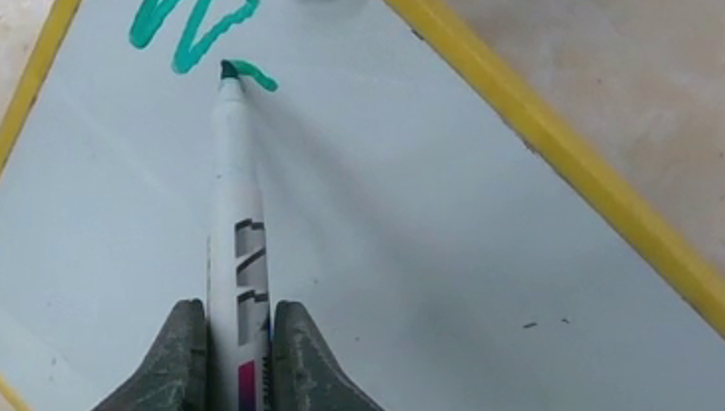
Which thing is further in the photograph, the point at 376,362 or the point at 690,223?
the point at 690,223

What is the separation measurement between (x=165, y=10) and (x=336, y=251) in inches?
2.42

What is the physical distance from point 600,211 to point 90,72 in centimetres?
11.6

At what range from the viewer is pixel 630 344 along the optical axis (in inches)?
6.24

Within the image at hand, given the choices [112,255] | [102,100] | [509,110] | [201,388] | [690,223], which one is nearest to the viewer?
[201,388]

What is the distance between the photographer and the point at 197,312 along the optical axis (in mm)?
129

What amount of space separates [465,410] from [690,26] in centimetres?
23.2

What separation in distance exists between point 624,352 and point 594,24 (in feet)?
0.720

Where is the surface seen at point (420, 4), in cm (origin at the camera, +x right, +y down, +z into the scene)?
(0.9, -3.4, 14.8)

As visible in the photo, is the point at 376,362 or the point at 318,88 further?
the point at 376,362

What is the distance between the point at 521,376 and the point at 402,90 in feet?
0.204

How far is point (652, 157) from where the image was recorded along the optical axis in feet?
1.139

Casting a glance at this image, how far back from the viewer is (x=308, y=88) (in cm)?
16.6

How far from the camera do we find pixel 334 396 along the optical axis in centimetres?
9.8

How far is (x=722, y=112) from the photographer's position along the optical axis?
1.160ft

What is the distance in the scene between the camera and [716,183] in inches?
13.76

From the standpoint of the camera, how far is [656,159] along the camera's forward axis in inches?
13.68

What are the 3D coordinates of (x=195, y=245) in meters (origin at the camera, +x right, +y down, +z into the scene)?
(-0.040, 0.009, 0.202)

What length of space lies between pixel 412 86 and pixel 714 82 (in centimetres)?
23.9

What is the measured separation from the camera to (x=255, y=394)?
0.377ft

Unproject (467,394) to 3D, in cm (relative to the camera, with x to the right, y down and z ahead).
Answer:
(2.1, 3.9, 18.3)

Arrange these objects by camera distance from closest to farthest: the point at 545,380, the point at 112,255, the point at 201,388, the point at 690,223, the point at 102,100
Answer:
1. the point at 201,388
2. the point at 545,380
3. the point at 102,100
4. the point at 112,255
5. the point at 690,223

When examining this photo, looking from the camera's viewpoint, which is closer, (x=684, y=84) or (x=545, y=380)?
(x=545, y=380)
